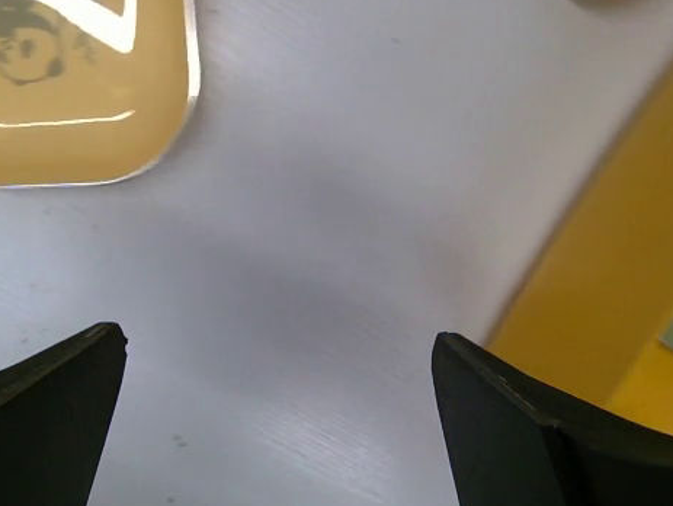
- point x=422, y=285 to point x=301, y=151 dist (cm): 10.2
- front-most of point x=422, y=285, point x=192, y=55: point x=192, y=55
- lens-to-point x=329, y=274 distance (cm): 31.7
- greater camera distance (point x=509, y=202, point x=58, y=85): point x=509, y=202
